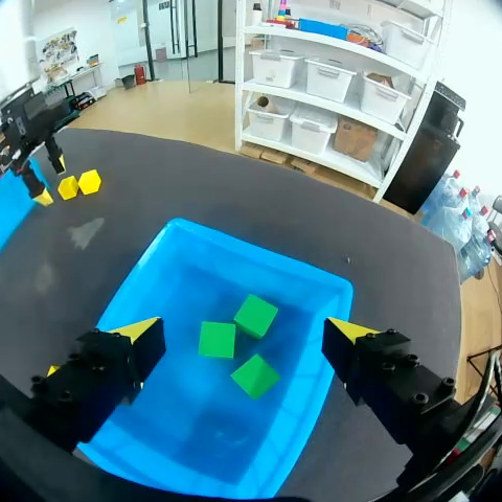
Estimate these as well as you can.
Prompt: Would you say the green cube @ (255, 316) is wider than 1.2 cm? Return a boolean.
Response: True

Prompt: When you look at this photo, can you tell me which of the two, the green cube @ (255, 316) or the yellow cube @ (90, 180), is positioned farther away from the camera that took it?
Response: yellow cube

